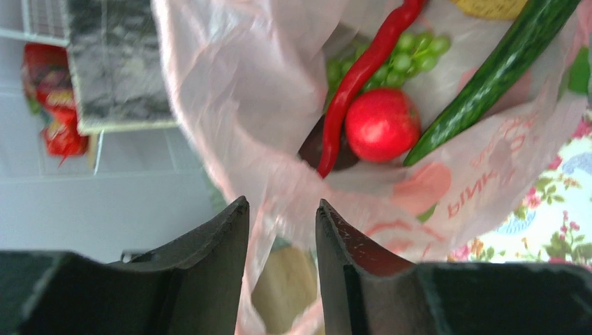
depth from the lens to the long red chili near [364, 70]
32.5 centimeters or so.
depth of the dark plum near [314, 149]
36.5 centimeters or so.
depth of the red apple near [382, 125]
30.1 centimeters or so.
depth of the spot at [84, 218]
57.9 centimeters or so.
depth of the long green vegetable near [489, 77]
25.5 centimeters or so.
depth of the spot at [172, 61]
16.7 centimeters or so.
